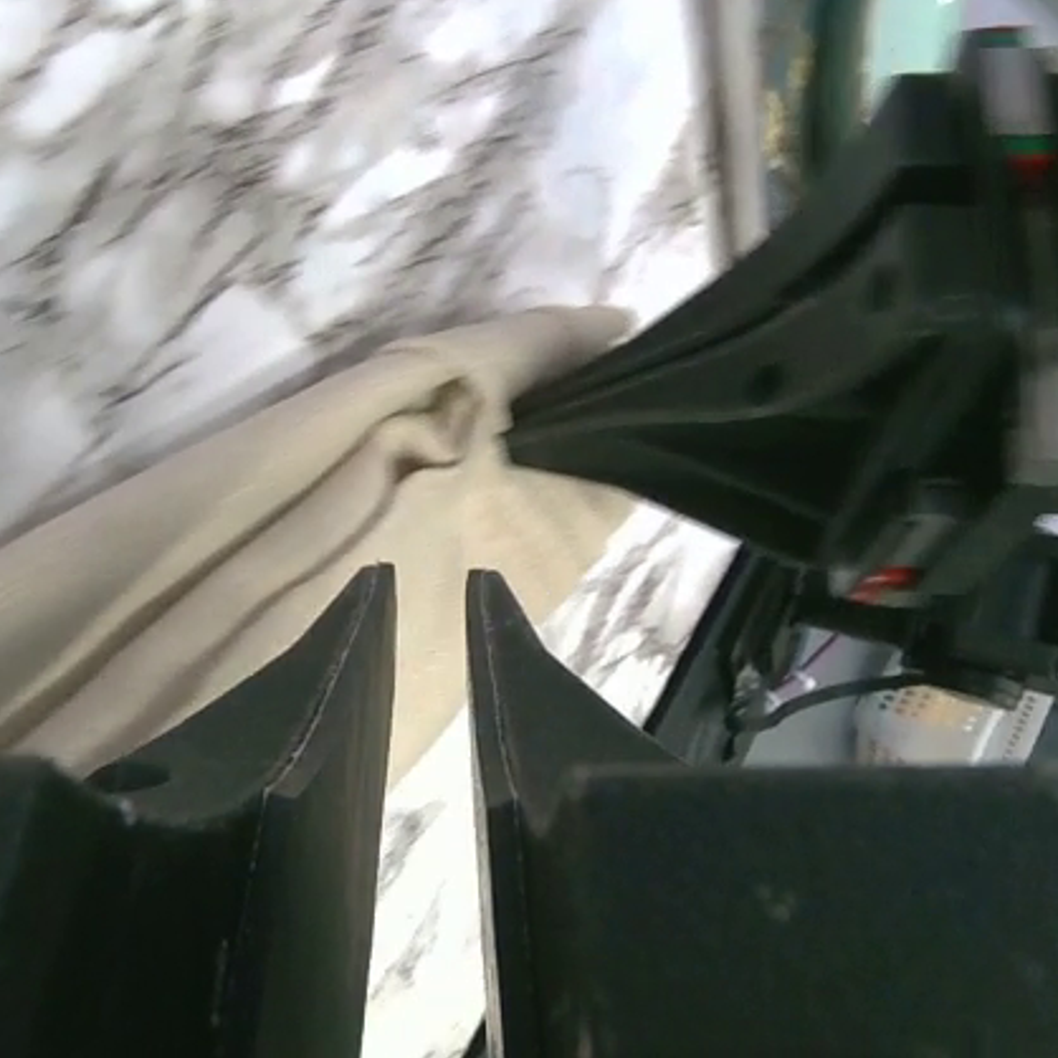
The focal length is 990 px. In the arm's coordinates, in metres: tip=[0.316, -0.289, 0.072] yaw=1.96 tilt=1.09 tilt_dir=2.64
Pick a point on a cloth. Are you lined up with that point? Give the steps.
Cloth: pixel (125, 611)
Going straight down, the gripper lands at: (222, 533)
Offset right in the image ~ -0.020 m
Offset up in the image ~ -0.007 m
Image right, in the arm's axes = (cos(yaw), sin(yaw)) = (cos(1.96), sin(1.96)) = (-0.379, 0.925)
Image up, in the arm's axes = (-sin(yaw), cos(yaw)) = (-0.925, -0.379)
Move = offset right * image right + offset up * image up = -0.020 * (-0.379, 0.925) + (-0.007) * (-0.925, -0.379) = (0.014, -0.016) m
Goal = tip + move = (0.316, -0.289) + (0.014, -0.016) = (0.330, -0.305) m
Length of the move = sqrt(0.014**2 + (-0.016)**2) = 0.021 m
Lined up (within 0.02 m)? 0.021 >= 0.02, so no
